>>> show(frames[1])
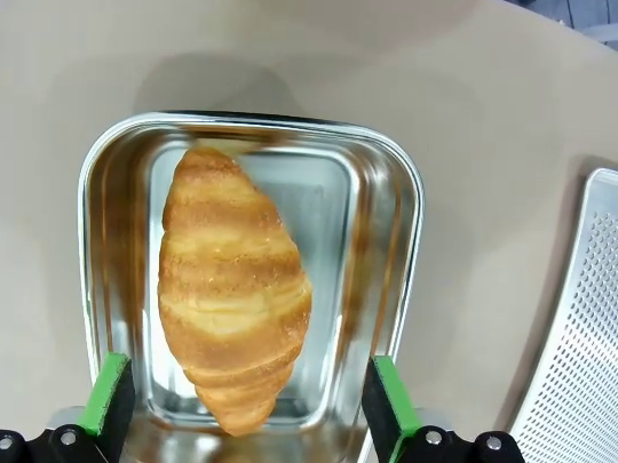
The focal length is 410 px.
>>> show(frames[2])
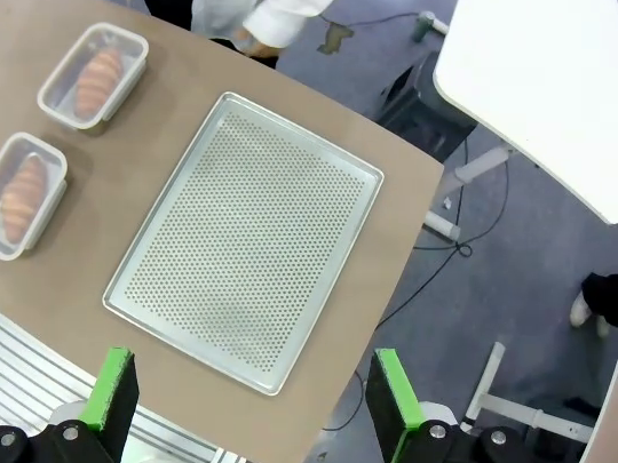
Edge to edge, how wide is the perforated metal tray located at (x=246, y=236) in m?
0.310
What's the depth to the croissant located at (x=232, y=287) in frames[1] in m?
0.160
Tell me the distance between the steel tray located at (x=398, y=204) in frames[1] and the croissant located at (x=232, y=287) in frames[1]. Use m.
0.073
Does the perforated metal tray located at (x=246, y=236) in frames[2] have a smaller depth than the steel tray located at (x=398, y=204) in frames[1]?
nope
